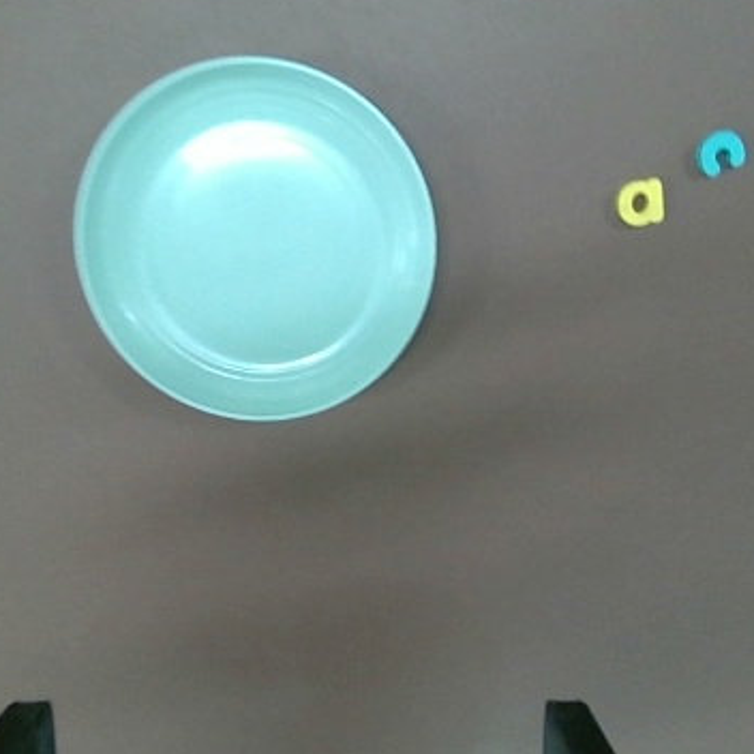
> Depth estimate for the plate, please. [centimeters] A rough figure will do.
47 cm
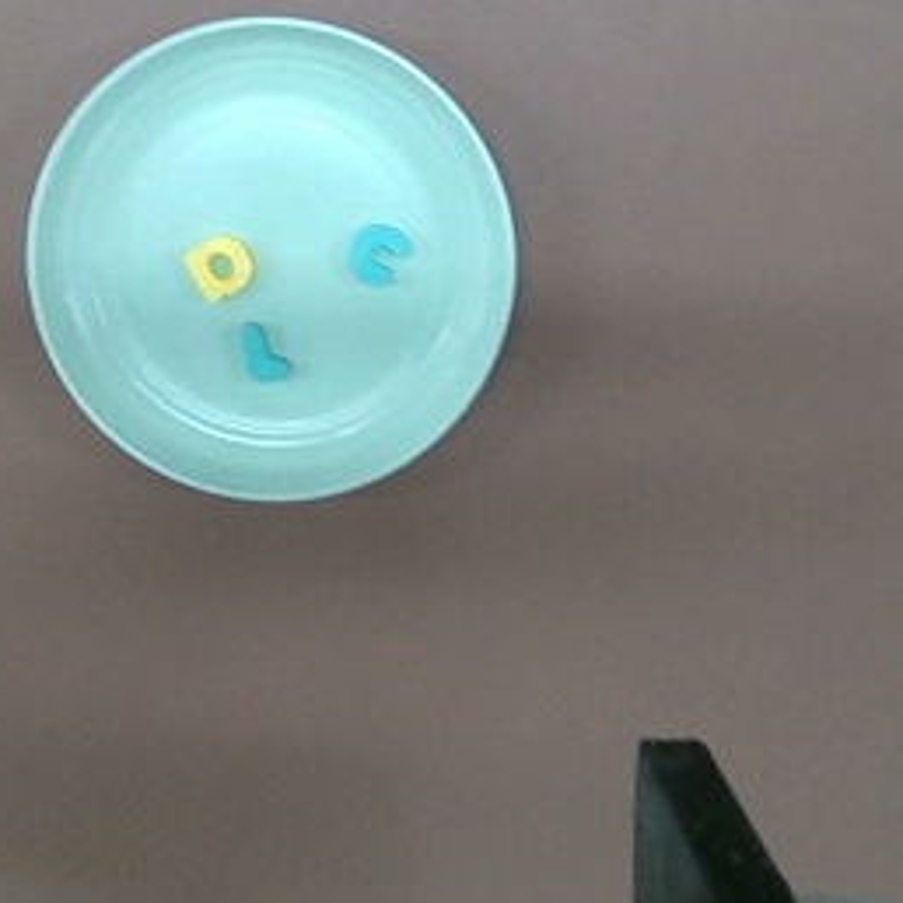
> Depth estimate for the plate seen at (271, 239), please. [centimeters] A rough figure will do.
57 cm
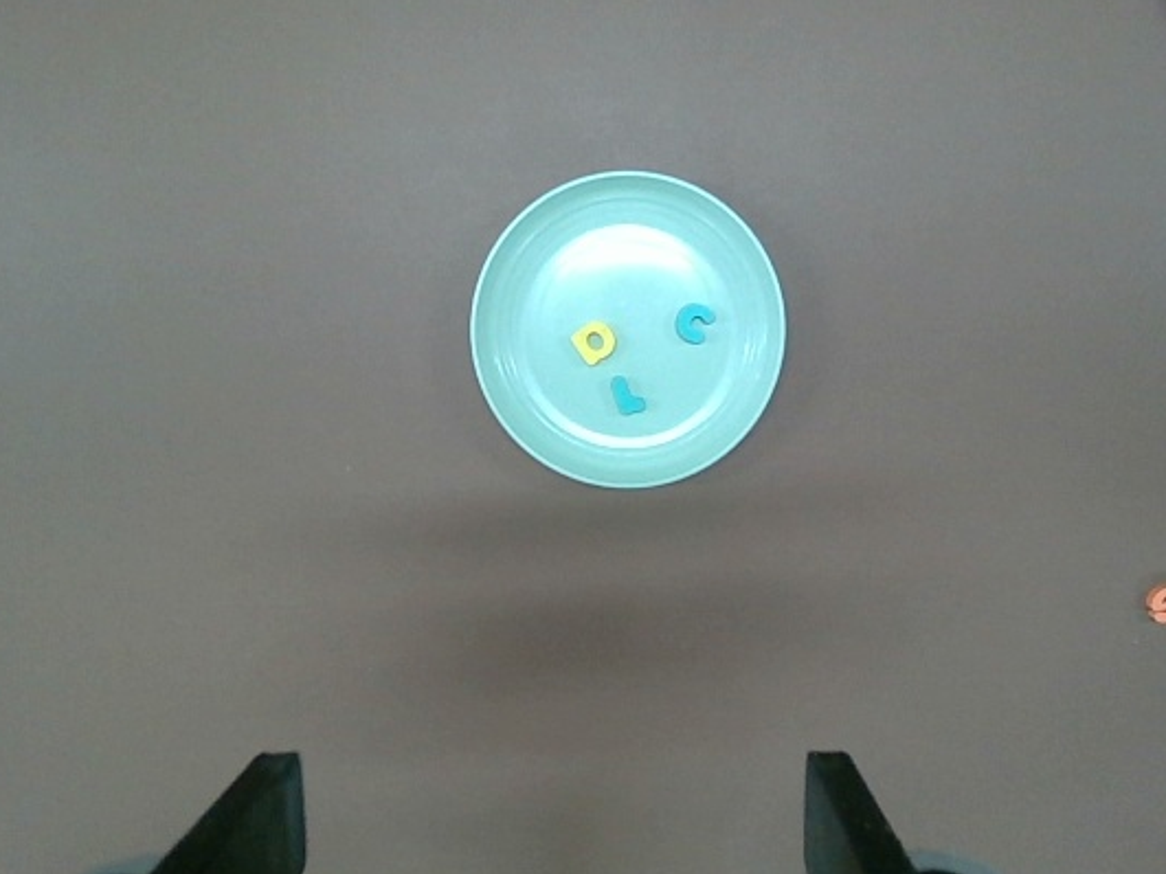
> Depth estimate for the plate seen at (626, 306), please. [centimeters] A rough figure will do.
55 cm
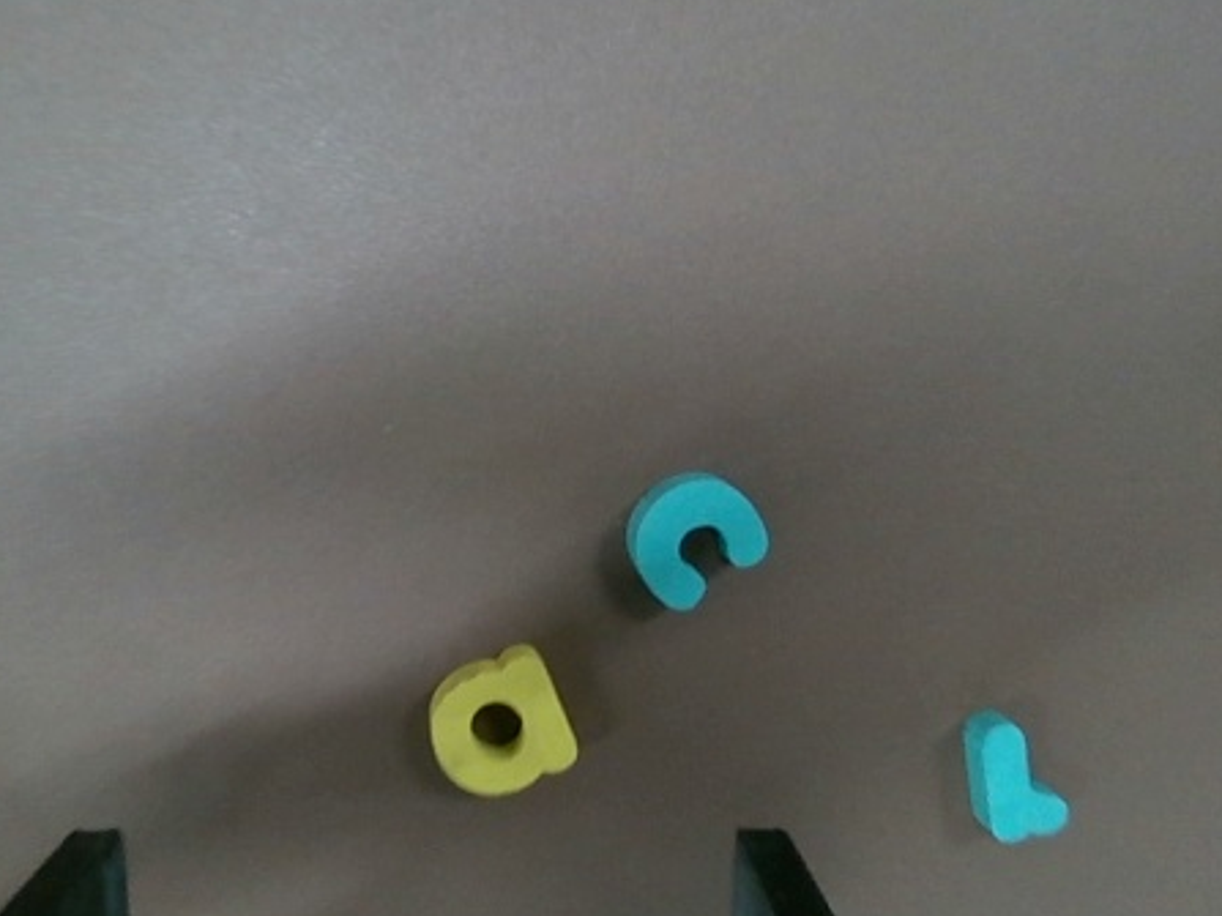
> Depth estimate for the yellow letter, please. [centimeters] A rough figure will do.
20 cm
